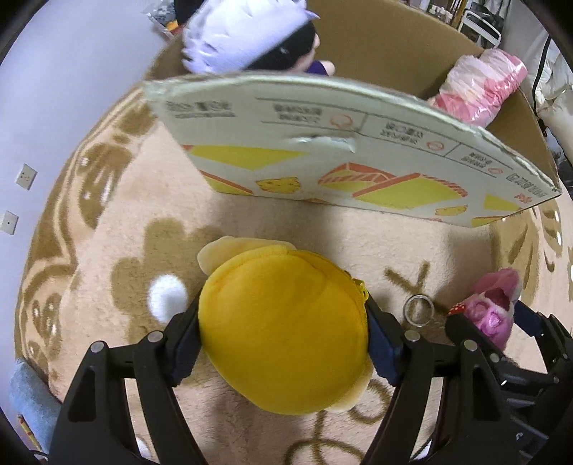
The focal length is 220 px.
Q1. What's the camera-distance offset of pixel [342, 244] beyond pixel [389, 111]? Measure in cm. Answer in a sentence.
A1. The additional distance from the camera to pixel [342, 244], beyond pixel [389, 111], is 9.5 cm.

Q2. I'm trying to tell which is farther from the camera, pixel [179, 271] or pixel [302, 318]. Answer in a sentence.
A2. Of the pair pixel [179, 271] and pixel [302, 318], the one farther out is pixel [179, 271].

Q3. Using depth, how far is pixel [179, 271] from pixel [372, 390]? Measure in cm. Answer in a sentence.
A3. The distance separating pixel [179, 271] and pixel [372, 390] is roughly 16.7 cm.

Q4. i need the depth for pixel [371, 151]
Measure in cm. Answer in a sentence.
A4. The distance between the camera and pixel [371, 151] comes out to 8.3 cm.

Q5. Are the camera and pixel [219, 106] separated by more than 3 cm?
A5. Yes.

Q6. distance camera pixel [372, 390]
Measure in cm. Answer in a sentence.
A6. In camera coordinates, pixel [372, 390] has a depth of 12.2 cm.

